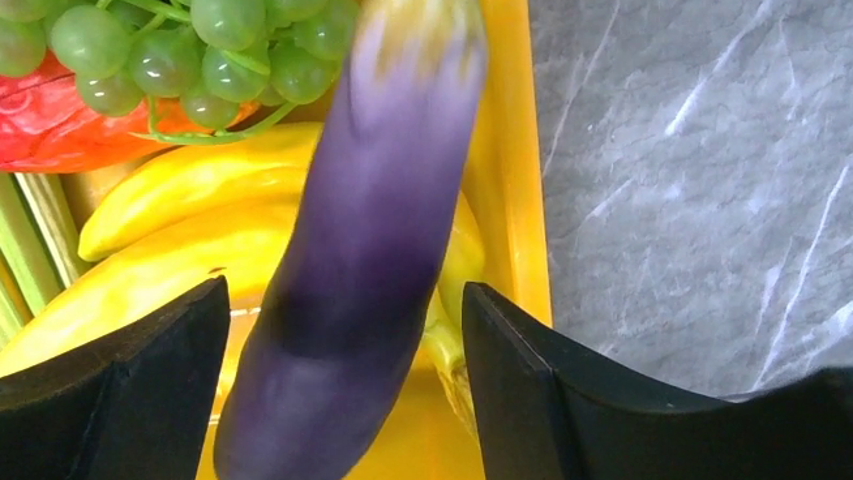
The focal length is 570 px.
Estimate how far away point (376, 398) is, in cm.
14.4
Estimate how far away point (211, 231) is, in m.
0.178
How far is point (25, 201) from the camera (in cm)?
22.6
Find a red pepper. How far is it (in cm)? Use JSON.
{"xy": [26, 121], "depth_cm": 17.9}
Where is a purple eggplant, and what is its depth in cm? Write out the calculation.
Pixel: (365, 239)
Endpoints: (304, 191), (449, 242)
Span in pixels = sqrt((449 - 304)^2 + (242 - 191)^2) = 154 px
Actual span ≈ 3.6 cm
Distance from the camera = focal length * actual span / span in pixels = 570 * 3.6 / 154 = 13.3 cm
